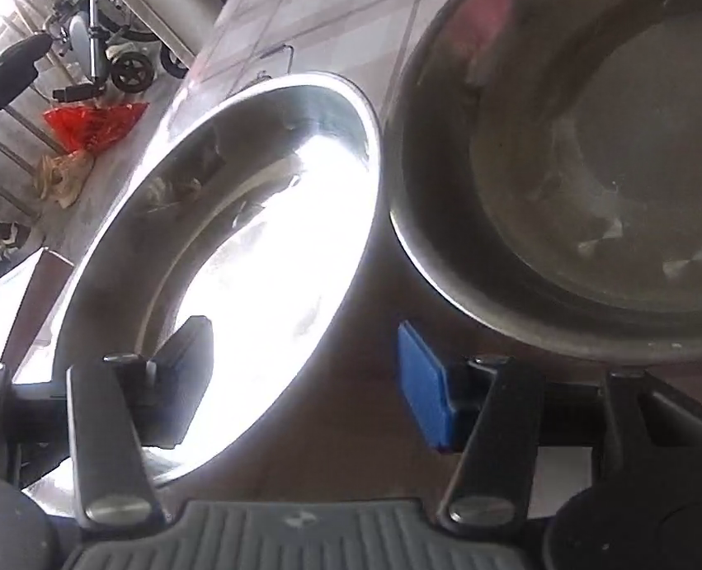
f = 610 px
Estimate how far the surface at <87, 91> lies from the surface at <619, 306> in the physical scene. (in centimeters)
172.1 centimeters
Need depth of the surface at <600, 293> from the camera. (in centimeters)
16.0 centimeters
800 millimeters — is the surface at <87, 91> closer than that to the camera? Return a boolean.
false
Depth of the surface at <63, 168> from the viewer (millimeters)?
2012 millimeters
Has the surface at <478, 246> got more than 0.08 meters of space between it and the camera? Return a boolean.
true
